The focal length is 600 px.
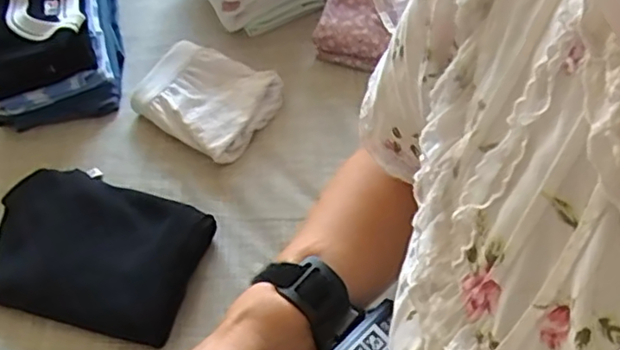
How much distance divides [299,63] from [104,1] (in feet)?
1.07

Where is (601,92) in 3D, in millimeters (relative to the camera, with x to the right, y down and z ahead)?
(94, -26, 193)

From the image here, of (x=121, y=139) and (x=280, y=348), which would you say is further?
(x=121, y=139)

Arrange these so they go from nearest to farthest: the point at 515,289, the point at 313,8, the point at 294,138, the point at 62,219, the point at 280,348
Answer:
the point at 515,289 → the point at 280,348 → the point at 62,219 → the point at 294,138 → the point at 313,8

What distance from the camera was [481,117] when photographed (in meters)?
0.25

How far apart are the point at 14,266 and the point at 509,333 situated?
569 mm

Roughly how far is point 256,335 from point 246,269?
28.6cm

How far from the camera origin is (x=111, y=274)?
616 mm

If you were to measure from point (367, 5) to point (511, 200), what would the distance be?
608 millimetres

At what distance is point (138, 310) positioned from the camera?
1.964ft

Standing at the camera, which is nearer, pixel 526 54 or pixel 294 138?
pixel 526 54

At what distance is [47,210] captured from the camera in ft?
2.18

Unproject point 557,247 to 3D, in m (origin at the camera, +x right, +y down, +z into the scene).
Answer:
(0.088, 0.026, 0.214)

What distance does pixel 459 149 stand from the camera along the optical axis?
0.866 ft

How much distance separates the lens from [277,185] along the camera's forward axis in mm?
699

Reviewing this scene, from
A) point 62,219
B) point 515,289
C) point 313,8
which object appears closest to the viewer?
point 515,289

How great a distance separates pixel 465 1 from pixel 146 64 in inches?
25.24

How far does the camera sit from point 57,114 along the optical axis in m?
0.79

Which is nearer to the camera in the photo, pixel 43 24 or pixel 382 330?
pixel 382 330

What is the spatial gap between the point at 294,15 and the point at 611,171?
722 millimetres

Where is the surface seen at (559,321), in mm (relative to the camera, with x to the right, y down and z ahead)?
(90, 53, 215)

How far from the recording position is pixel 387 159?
0.43 metres

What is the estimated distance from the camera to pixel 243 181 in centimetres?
70.1
